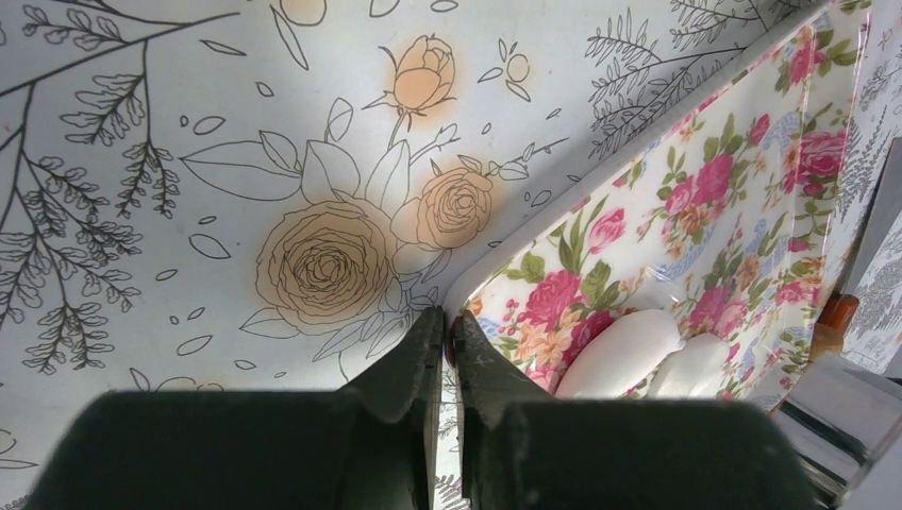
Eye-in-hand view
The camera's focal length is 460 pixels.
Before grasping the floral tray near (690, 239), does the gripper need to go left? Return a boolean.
False
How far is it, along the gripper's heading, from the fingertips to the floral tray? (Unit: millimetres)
58mm
